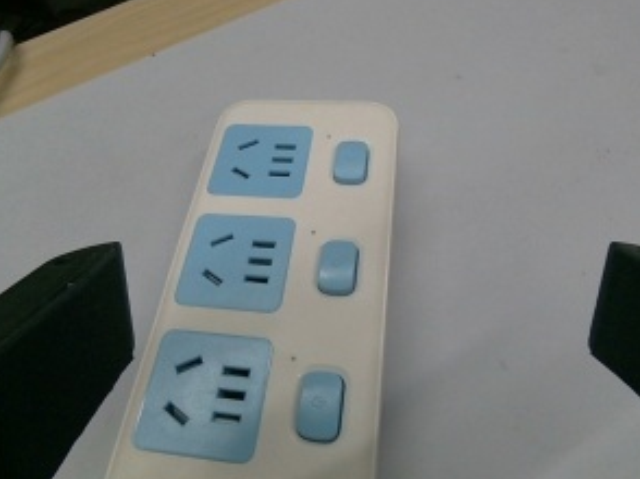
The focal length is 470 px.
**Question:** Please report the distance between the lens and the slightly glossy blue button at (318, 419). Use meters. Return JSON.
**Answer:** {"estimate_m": 0.123}

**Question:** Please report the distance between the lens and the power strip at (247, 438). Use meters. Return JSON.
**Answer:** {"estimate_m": 0.124}

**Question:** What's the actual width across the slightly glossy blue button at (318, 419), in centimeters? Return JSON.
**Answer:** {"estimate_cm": 1.1}

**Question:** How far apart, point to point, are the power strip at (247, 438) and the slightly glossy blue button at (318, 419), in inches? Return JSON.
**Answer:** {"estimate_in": 0.8}

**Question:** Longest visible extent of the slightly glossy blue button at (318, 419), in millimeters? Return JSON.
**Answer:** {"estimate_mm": 18}

